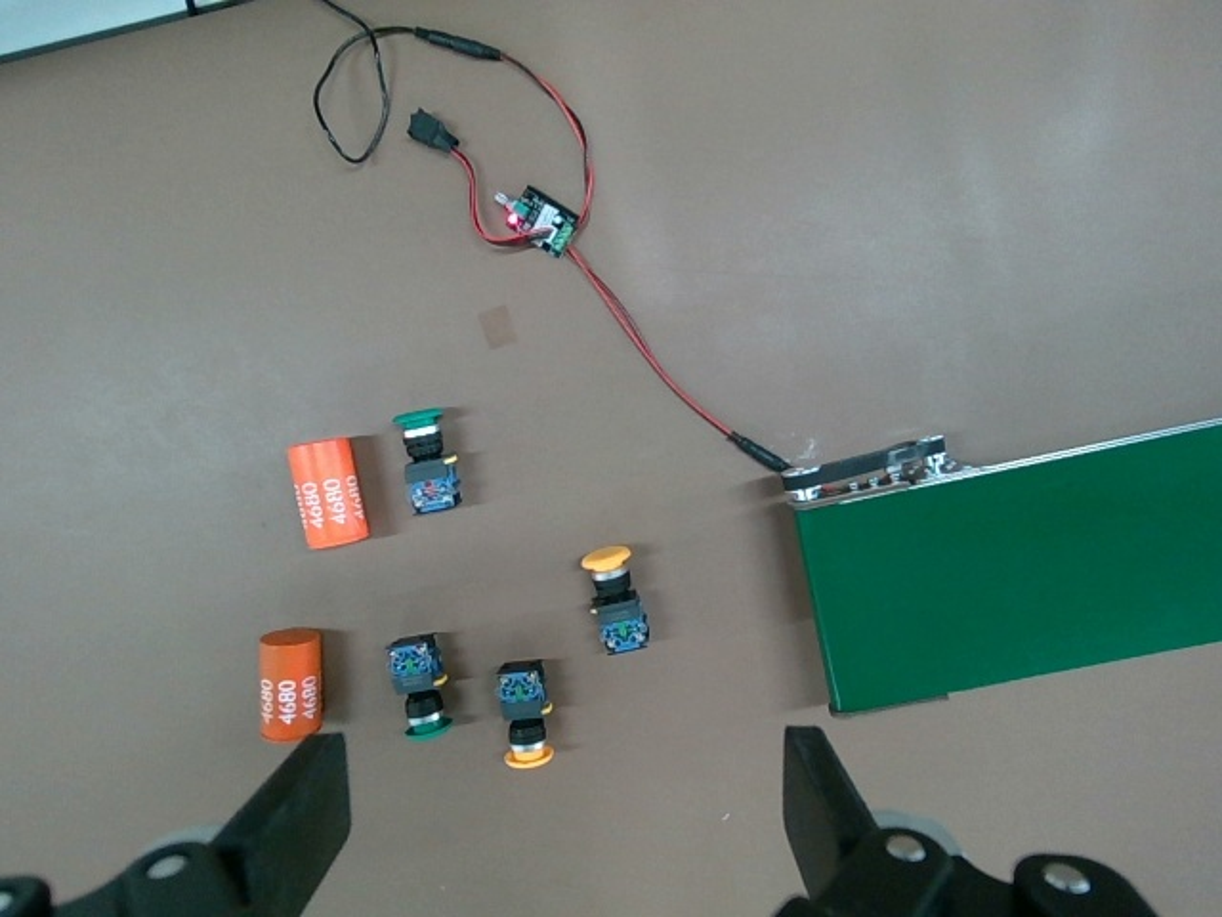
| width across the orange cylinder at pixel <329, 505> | 0.046 m. |
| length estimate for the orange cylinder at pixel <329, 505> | 0.080 m. |
